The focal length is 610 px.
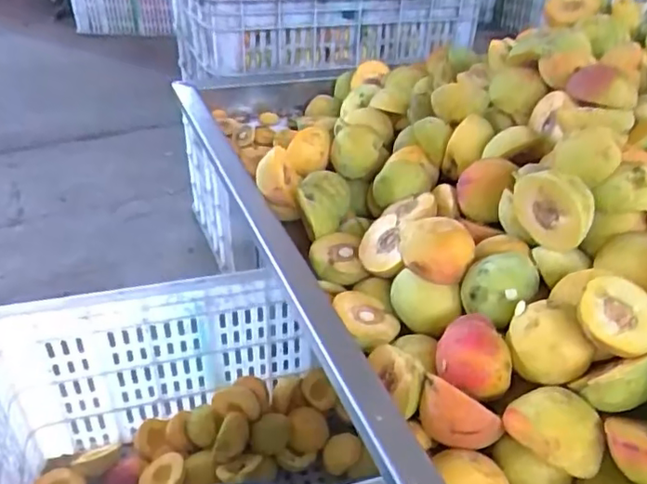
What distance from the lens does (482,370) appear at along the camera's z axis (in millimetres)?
418

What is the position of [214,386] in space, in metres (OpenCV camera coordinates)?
(-0.156, 0.209, 0.888)

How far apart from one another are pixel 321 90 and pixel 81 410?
1.843 feet

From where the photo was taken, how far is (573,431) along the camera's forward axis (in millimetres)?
368

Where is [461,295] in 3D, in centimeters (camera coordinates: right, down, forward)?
(10.8, 4.2, 47.2)

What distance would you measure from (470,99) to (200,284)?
40.3 cm

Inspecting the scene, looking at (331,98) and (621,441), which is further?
(331,98)

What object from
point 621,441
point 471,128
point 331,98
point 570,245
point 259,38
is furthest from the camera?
point 259,38

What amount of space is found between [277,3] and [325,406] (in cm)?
63.3

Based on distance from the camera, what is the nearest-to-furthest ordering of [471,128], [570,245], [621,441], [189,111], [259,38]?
[621,441]
[570,245]
[471,128]
[189,111]
[259,38]

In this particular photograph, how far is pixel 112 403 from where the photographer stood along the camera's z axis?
0.858 meters

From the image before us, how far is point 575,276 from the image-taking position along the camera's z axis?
1.450 feet

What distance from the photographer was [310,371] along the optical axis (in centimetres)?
93.0

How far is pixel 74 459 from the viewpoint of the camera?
86.1 cm

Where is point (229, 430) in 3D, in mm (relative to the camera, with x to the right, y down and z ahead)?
(-128, 257, 837)

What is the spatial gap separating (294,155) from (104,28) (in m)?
2.284

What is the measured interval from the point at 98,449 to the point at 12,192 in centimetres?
84.2

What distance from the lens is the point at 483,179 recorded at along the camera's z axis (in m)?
0.556

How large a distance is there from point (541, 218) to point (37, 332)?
23.51 inches

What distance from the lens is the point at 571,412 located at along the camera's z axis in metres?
0.377

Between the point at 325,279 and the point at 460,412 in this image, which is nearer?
the point at 460,412

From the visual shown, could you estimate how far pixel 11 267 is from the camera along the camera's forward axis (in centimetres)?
131.5

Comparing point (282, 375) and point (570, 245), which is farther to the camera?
point (282, 375)
